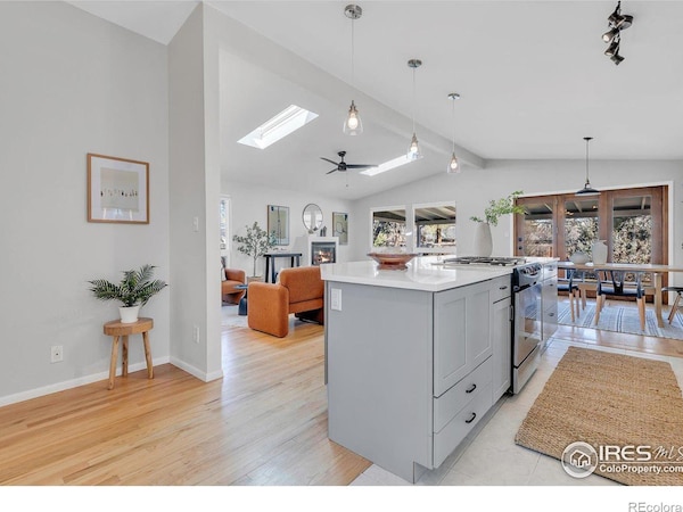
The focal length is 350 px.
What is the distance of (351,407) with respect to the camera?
1773 mm

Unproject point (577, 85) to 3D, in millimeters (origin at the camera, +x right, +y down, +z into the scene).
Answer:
(2075, -1497, 3139)

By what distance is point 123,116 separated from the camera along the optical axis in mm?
2770

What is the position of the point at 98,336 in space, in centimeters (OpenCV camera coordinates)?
(-185, 61, 266)

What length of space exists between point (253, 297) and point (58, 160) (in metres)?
2.23

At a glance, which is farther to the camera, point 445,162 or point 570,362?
point 445,162

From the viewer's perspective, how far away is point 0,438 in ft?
6.11

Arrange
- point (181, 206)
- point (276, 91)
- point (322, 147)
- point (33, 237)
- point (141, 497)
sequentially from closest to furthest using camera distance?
point (141, 497) < point (33, 237) < point (181, 206) < point (276, 91) < point (322, 147)

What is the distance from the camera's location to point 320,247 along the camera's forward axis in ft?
27.4

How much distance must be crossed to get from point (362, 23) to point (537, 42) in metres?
1.28

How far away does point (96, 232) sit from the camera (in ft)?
8.67

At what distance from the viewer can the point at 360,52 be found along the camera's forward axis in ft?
10.3

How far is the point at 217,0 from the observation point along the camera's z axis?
102 inches

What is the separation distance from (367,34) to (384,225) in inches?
266

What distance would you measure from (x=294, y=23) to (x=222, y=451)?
119 inches

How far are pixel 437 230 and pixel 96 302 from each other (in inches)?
288

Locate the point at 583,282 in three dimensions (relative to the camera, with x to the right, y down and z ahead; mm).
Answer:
(3274, 362, 4837)

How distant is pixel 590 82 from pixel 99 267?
4.27m

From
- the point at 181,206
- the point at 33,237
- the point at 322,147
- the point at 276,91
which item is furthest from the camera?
the point at 322,147

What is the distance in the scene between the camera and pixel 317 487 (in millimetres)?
1495

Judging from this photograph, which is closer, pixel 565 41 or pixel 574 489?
pixel 574 489

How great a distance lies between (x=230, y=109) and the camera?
4.33 metres
